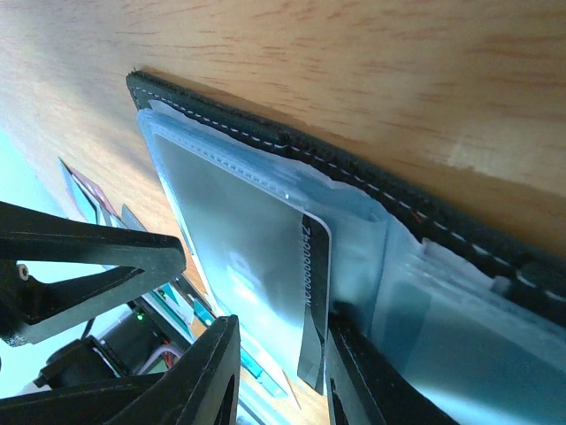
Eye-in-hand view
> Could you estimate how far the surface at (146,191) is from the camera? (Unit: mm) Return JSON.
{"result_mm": 161}
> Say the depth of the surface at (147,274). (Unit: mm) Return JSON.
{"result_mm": 126}
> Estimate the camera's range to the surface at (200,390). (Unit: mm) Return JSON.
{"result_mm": 60}
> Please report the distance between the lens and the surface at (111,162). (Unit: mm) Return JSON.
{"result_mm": 172}
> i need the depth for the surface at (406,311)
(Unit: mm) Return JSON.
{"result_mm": 57}
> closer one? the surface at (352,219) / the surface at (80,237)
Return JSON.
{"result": "surface at (352,219)"}
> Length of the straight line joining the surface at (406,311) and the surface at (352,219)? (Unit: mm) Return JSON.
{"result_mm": 18}
